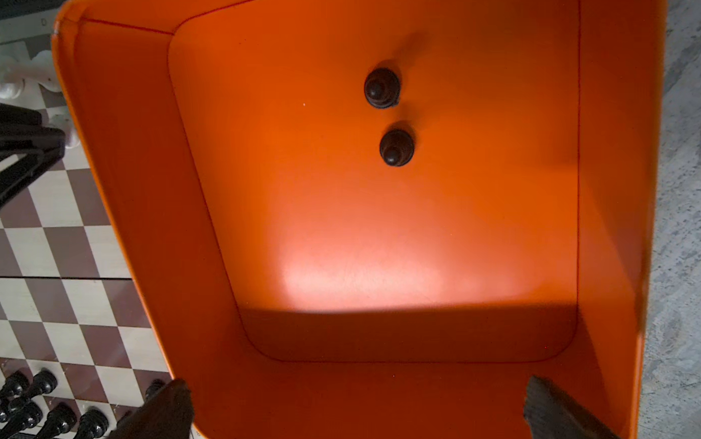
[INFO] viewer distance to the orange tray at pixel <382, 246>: 17.4 centimetres.
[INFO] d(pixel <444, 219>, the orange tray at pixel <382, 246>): 3.3 centimetres.
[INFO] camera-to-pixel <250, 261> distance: 19.5 centimetres.
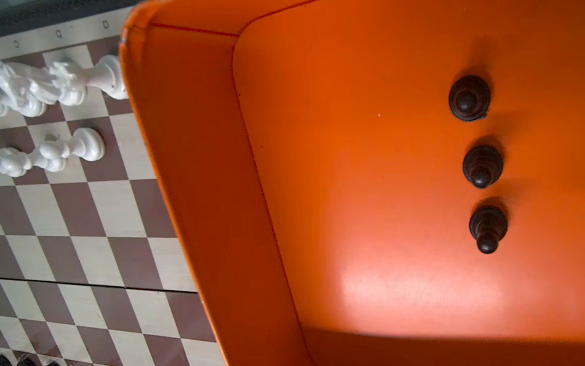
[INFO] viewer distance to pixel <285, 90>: 17.1 centimetres.
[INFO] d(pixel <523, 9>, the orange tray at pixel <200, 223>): 14.1 centimetres.
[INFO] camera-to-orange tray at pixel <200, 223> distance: 15.3 centimetres.
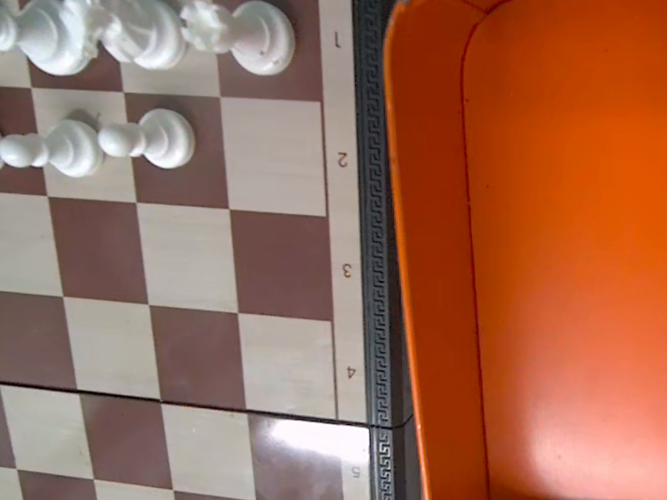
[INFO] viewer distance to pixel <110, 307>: 24.3 centimetres.
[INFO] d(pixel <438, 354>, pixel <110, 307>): 12.4 centimetres.
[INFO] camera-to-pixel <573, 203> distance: 17.4 centimetres.
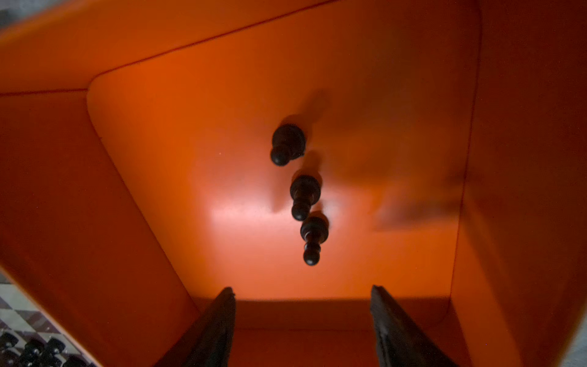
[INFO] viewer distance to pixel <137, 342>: 11.8 centimetres.
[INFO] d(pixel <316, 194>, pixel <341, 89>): 4.6 centimetres.
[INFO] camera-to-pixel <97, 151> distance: 11.1 centimetres.
